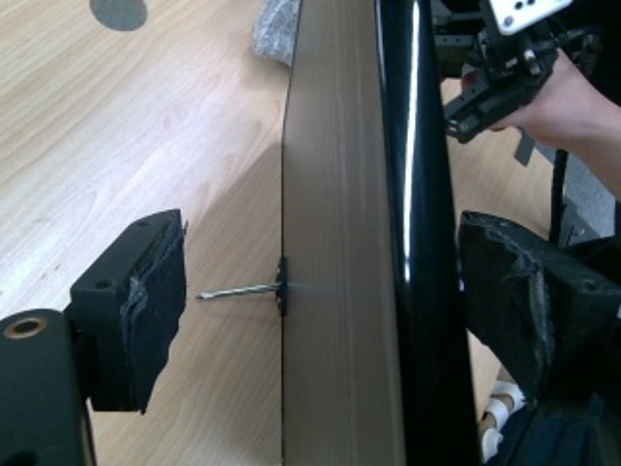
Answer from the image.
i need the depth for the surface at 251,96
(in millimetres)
Its depth is about 404 mm.
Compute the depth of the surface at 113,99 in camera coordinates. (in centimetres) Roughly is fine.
Looks like 35 cm.
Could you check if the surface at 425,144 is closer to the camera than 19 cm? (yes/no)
yes
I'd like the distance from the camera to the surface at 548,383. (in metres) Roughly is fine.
The depth is 0.08 m.
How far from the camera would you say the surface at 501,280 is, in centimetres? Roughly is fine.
It's about 9 cm away.
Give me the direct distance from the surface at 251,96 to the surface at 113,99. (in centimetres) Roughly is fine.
approx 13 cm
